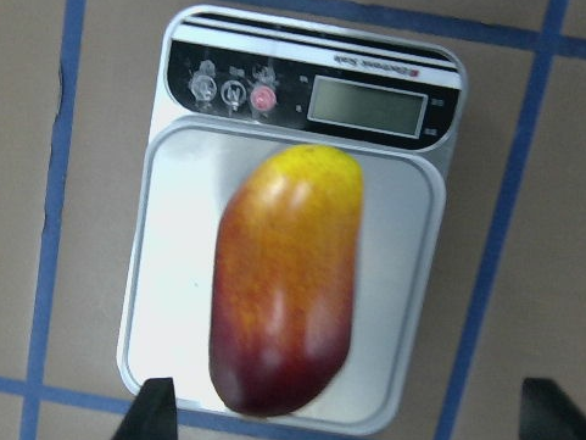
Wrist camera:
1. For this image, determine the depth of the spot at (101, 132). No need to be exact.
~303 millimeters
2. The spot at (157, 221) further away than the spot at (346, 190)?
yes
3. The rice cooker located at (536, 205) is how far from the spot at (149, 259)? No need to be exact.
No rice cooker in view, so I can't say.
